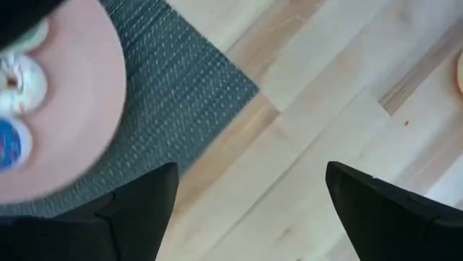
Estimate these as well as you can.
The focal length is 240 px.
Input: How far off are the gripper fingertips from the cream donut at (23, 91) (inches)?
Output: The gap is 7.8 inches.
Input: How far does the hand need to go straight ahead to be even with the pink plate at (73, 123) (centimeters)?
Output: 9.8 centimeters or so.
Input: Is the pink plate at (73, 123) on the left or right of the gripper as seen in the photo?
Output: I'm going with left.
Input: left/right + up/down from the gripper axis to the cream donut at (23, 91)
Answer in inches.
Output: You'd move 7.0 inches to the left and 0.9 inches up.
